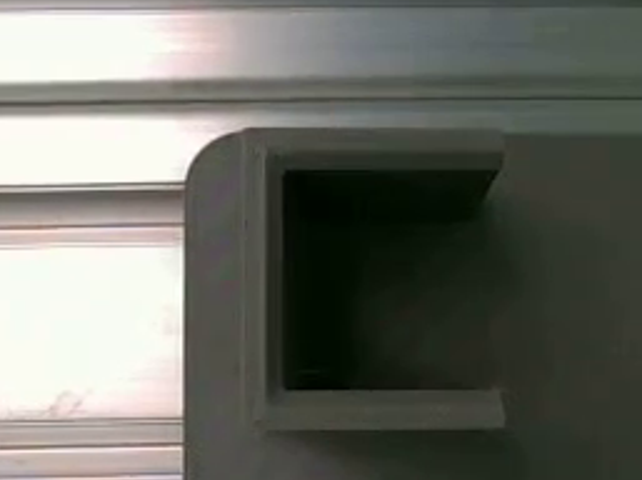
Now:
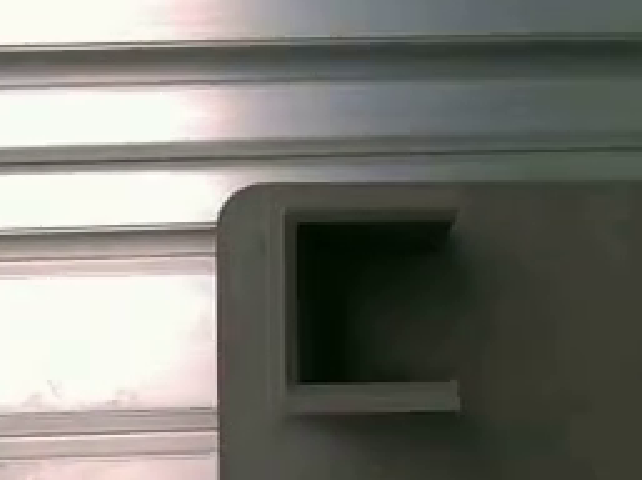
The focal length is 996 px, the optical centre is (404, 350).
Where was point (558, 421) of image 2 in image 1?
[618, 440]
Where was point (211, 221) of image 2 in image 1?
[179, 179]
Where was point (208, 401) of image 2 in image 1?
[172, 408]
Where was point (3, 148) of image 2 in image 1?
out of view
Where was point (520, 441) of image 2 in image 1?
[570, 465]
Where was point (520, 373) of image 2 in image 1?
[571, 378]
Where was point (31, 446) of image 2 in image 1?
out of view
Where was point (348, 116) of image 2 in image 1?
[355, 50]
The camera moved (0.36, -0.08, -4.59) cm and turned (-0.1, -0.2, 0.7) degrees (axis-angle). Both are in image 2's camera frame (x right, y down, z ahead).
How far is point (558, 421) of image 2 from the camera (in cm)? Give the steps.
Same point in image 1: (618, 440)
Lens distortion: small
With the camera's turn undone = (618, 440) rotated by (0.1, 0.2, -0.7) degrees = (623, 436)
Disparity in x = 623 - 558 = 65 px
Pixels from centre = 623 - 404 = 219 px
Depth = (focal length * move right - pixels from centre * move ahead) / disparity = (996 * 0.36 - 219 * (-4.59)) / 65 = (358.56 - (-1005.21)) / 65 = 1363.77 / 65 = 21.0 cm
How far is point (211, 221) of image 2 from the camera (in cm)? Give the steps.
Same point in image 1: (179, 179)
Lens distortion: small
With the camera's turn undone = (179, 179) rotated by (0.1, 0.2, -0.7) degrees = (181, 180)
Disparity in y = 180 - 221 = -41 px
Pixels from centre = 180 - 350 = -170 px
Depth = (focal length * move down - pixels from centre * move ahead) / disparity = (996 * (-0.08) - (-170) * (-4.59)) / (-41) = (-79.68 - 780.3) / (-41) = -859.98 / (-41) = 21.0 cm
